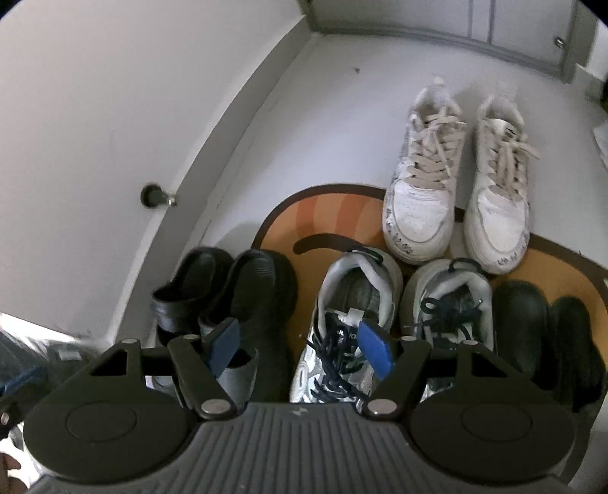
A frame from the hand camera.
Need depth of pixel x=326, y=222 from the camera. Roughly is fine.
around 44 centimeters
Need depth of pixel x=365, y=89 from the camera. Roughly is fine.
around 51 centimeters
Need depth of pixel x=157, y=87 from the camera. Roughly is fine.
around 34 centimeters
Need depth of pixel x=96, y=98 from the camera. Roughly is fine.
around 26 centimeters
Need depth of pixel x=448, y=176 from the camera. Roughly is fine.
around 32 centimeters
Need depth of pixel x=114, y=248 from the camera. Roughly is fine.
around 37 centimeters
